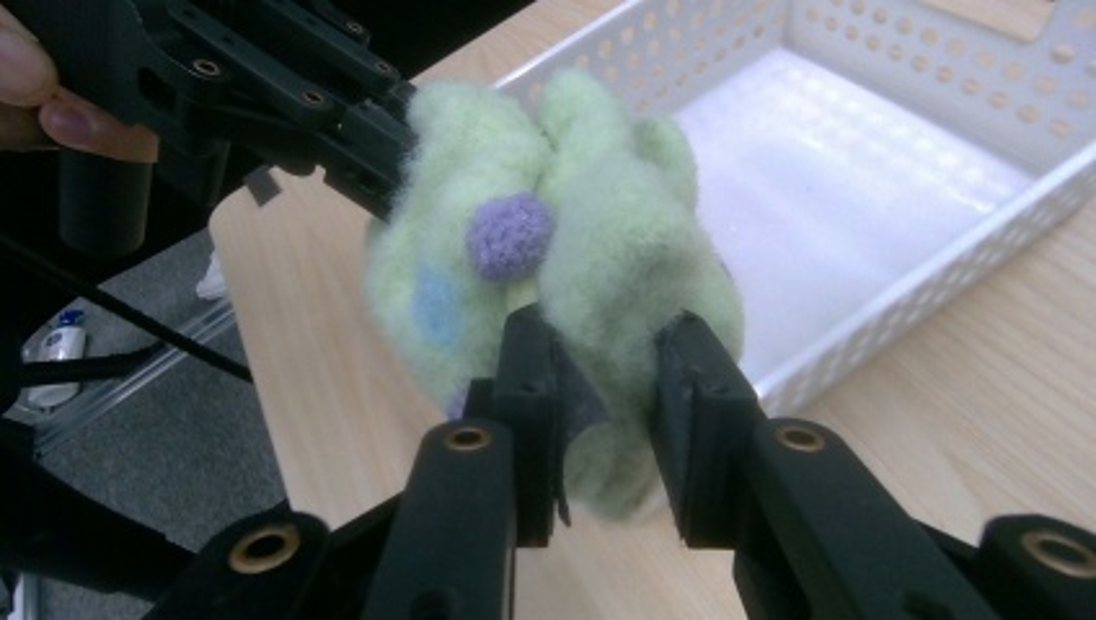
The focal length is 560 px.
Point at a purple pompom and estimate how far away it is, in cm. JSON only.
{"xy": [513, 220], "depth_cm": 9.8}
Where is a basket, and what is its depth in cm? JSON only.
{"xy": [887, 125], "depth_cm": 31.0}
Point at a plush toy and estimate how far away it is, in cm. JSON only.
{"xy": [546, 210], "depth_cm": 10.1}
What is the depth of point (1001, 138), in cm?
27.9
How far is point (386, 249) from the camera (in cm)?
14.5
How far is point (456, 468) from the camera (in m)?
0.063
